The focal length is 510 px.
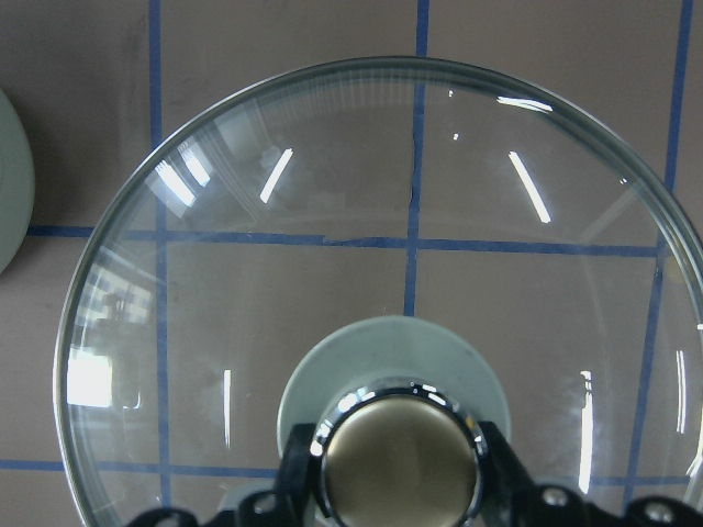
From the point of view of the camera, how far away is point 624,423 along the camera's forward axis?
1.587 ft

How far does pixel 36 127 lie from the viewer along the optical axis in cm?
45.6

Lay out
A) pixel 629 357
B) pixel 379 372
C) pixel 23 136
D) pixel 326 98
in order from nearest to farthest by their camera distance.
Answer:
pixel 379 372 < pixel 326 98 < pixel 23 136 < pixel 629 357

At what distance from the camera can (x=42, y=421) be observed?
50.0 cm

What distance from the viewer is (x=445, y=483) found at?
0.407ft

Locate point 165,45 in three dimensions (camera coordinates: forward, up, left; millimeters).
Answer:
(446, 189, 170)

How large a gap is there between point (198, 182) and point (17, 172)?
32.2 cm

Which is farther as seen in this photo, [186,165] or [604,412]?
[604,412]

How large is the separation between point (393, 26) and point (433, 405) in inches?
15.73

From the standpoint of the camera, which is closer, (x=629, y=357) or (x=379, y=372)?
(x=379, y=372)

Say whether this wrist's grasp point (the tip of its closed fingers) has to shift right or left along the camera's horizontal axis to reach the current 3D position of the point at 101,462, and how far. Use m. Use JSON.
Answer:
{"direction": "left", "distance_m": 0.110}

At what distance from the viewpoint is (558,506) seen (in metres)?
0.106

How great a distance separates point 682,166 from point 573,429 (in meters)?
0.266

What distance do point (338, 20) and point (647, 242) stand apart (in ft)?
1.098

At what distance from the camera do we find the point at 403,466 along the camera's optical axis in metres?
0.125

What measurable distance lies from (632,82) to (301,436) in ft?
1.494

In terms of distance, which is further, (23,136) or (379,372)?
(23,136)

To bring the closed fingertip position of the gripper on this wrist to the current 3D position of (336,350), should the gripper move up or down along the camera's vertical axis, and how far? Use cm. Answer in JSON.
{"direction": "up", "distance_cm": 3.3}

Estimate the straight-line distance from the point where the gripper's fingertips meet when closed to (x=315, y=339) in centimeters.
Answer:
31.4

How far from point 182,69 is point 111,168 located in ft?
0.364

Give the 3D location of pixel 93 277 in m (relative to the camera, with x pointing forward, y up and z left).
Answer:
(0.187, -0.006, 0.097)

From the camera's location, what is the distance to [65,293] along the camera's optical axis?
48.1cm

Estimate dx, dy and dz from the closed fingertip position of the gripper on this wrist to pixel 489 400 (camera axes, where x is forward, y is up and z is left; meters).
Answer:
(-0.010, 0.019, -0.028)

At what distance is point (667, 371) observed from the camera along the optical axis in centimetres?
47.7

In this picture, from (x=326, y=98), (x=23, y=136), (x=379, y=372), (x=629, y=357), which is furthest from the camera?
(x=629, y=357)

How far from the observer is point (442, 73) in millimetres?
184

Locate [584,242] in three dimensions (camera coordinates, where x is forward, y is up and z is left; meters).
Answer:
(0.448, 0.016, -0.200)
